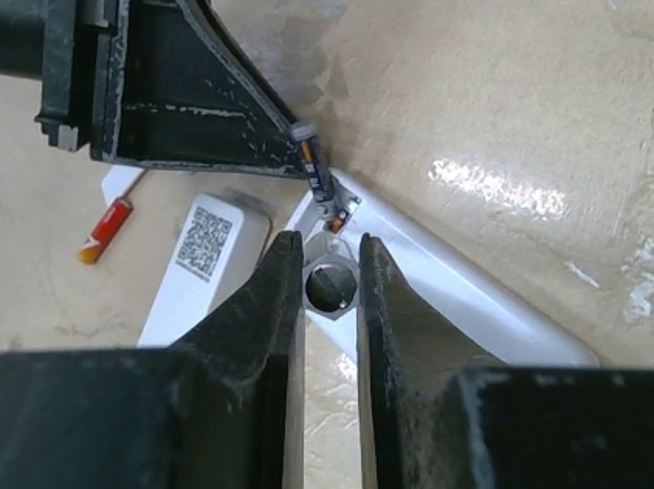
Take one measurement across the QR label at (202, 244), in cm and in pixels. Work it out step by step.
True size ≈ 2.7 cm
Opposite edges: (192, 271), (214, 215)
Size in the image = √((214 − 192)² + (271 − 215)²) = 60 px
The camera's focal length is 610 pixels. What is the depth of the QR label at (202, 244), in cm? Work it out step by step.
Depth = focal length × true size / size in the image = 610 × 2.7 / 60 = 27.4 cm
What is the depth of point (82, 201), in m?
0.373
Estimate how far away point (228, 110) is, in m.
0.238
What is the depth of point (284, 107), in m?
0.261
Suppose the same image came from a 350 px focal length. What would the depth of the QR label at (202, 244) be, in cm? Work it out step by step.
Depth = focal length × true size / size in the image = 350 × 2.7 / 60 = 15.8 cm
